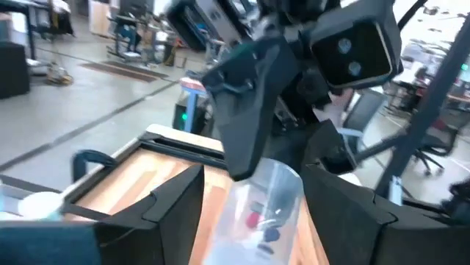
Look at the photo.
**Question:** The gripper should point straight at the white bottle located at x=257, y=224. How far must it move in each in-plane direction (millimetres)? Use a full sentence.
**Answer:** The planar move that aligns the end effector with the white bottle located at x=257, y=224 is 1 millimeter left and 18 millimeters down.

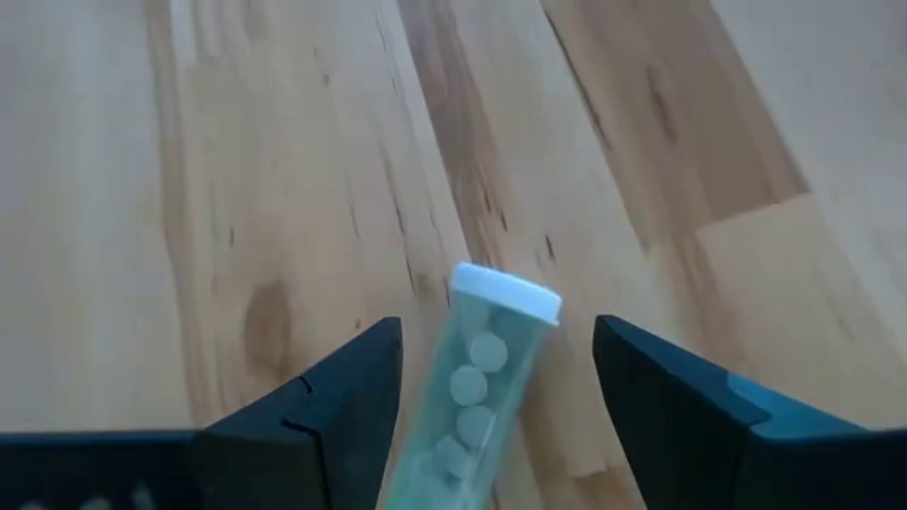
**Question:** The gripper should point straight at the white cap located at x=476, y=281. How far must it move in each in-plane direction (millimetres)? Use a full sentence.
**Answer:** The planar move that aligns the end effector with the white cap located at x=476, y=281 is 7 millimeters left and 14 millimeters up.

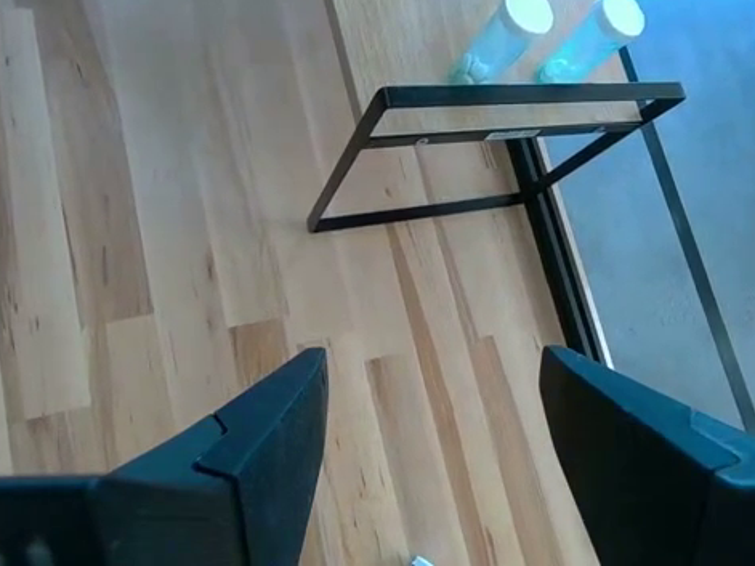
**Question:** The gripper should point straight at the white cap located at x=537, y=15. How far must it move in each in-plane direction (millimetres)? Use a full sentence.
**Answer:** The planar move that aligns the end effector with the white cap located at x=537, y=15 is 56 millimeters right and 85 millimeters up.

